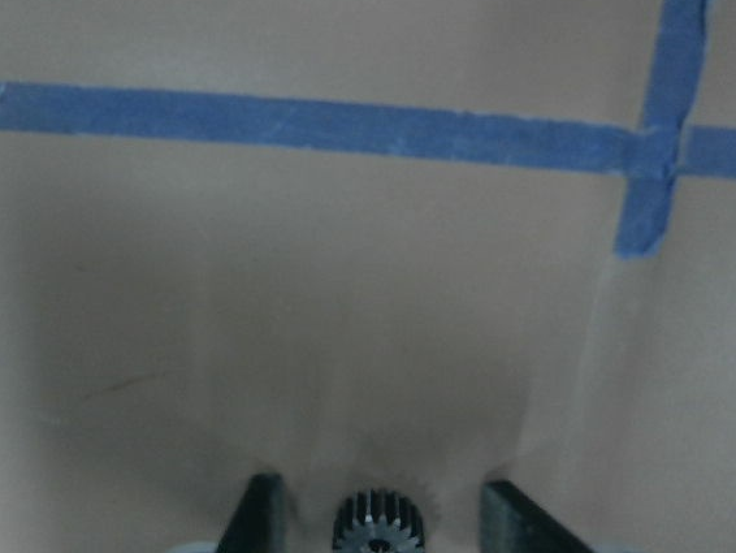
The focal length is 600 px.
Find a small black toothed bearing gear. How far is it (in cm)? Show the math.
Location: (379, 526)
Endpoints: (333, 540), (423, 540)
Apparent size = 423 − 333 = 90 px
Actual size ≈ 2.1 cm
Depth = focal length × actual size ÷ apparent size = 600 × 2.1 ÷ 90 = 14.0 cm
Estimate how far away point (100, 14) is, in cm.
12.2
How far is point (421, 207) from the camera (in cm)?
12.8
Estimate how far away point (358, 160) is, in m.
0.13
